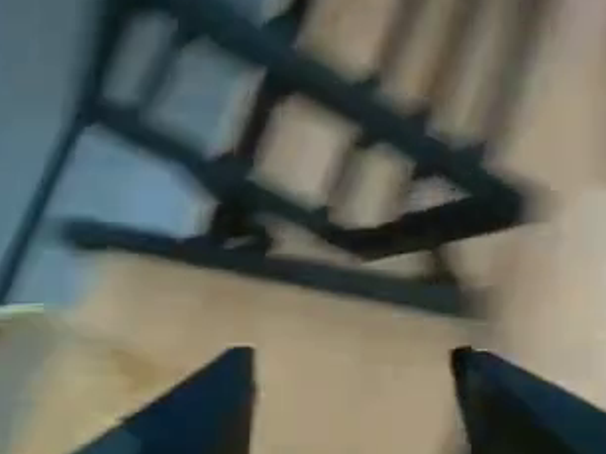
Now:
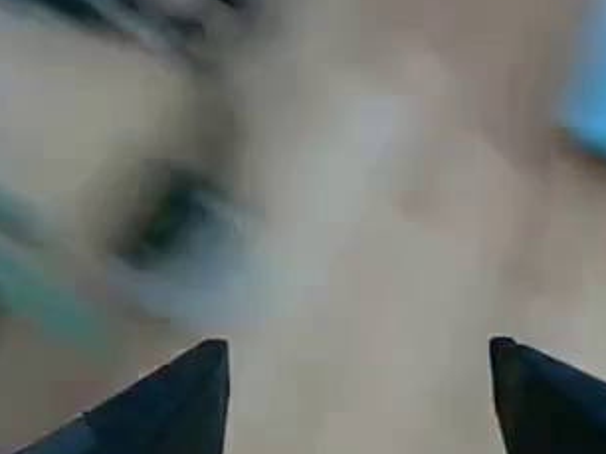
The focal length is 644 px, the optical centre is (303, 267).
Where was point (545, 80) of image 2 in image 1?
out of view
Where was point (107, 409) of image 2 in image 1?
on the gripper
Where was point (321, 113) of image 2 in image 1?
[570, 222]
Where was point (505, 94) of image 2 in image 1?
out of view
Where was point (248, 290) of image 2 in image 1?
out of view
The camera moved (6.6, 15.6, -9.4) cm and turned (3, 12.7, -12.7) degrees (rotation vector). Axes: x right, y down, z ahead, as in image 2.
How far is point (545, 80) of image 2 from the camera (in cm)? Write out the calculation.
In image 1: out of view, so can't triangulate
Depth by eye: about 56.7 cm
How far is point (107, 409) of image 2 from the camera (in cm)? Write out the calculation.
In image 1: it moves with the camera, so can't triangulate
Depth by eye: about 7.9 cm
